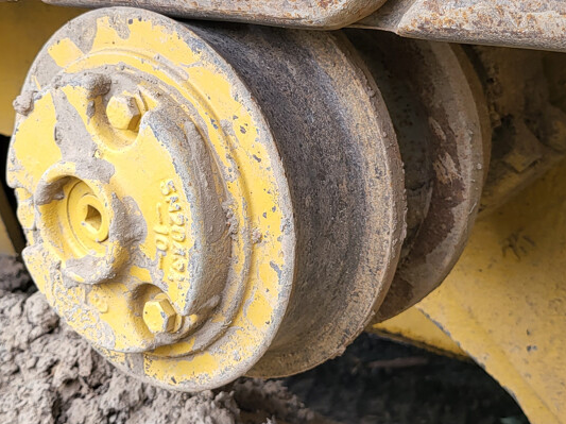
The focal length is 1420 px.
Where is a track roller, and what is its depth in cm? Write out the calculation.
Pixel: (225, 191)
Edges: (9, 175), (474, 207)
Size in the image = sqrt((474 - 9)**2 + (207 - 175)**2) = 466 px
Real size ~ 23.0 cm
Depth = focal length * real size / size in the image = 1420 * 23.0 / 466 = 70.1 cm
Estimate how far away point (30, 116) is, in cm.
74.4
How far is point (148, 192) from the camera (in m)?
0.684
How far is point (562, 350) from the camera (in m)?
0.889
